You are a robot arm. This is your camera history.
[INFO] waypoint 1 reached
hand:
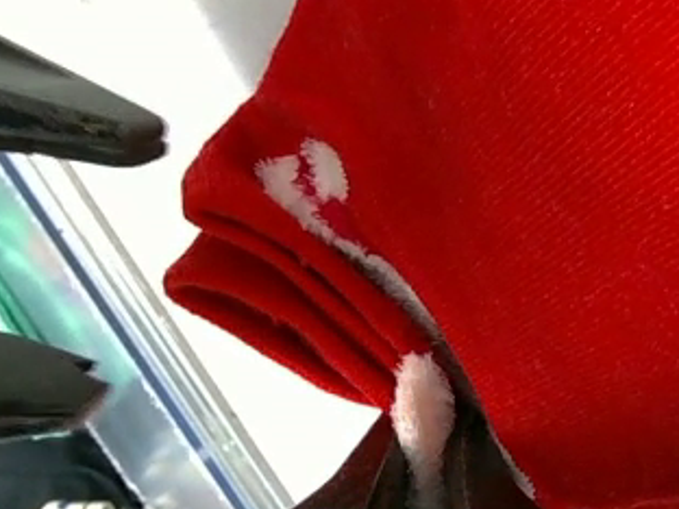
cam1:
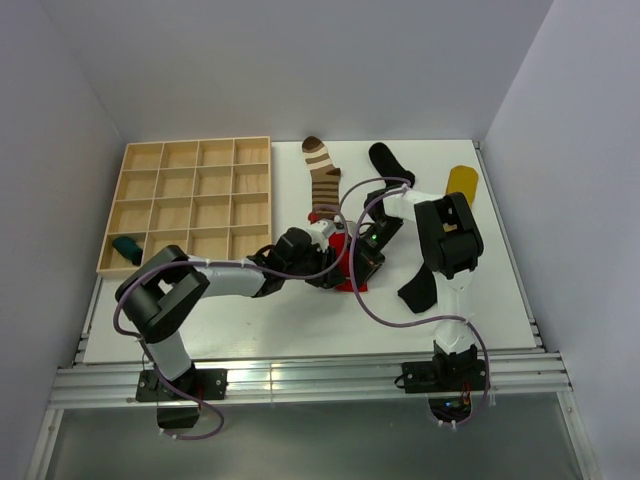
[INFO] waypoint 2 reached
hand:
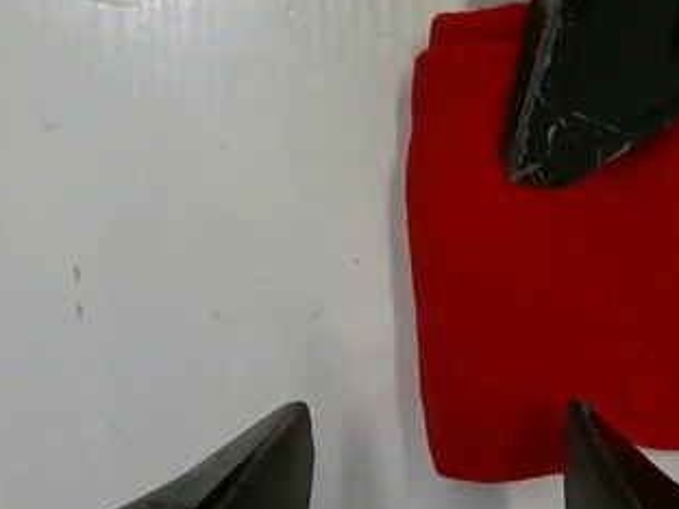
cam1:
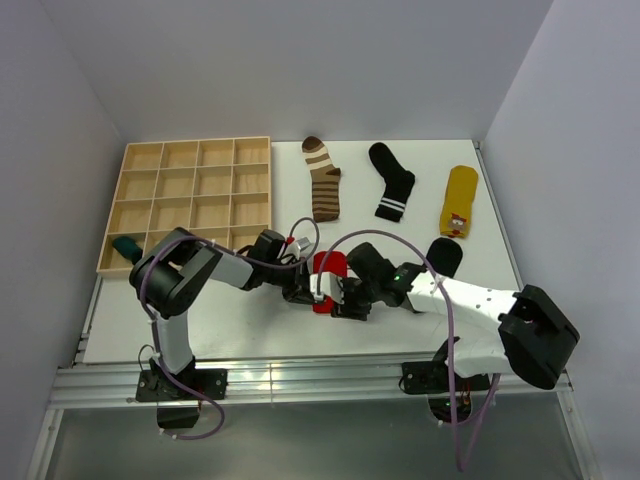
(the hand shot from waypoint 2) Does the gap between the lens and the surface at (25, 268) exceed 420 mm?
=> no
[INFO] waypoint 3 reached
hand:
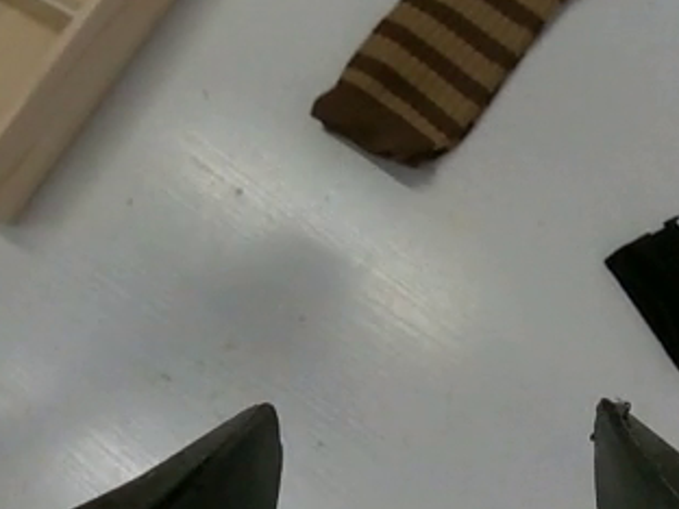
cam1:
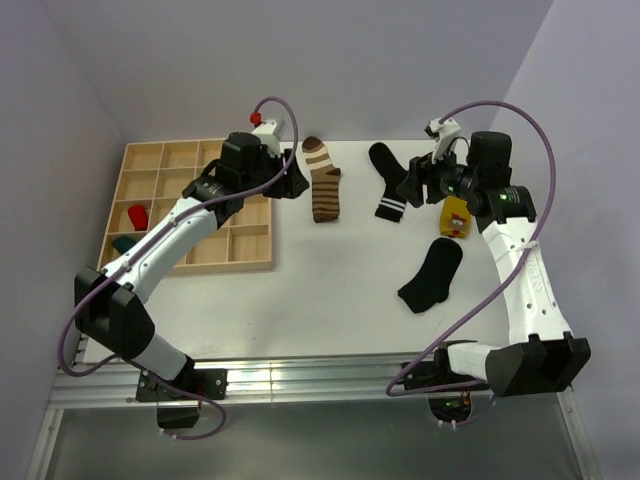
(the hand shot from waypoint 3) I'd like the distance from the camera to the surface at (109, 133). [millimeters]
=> 520 mm
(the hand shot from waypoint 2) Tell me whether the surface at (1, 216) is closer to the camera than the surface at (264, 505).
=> no
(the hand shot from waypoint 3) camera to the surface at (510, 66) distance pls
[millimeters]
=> 468 mm
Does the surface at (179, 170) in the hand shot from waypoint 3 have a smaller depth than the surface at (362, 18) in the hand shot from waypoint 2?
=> no
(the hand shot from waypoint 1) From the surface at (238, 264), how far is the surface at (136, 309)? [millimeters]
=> 217 mm
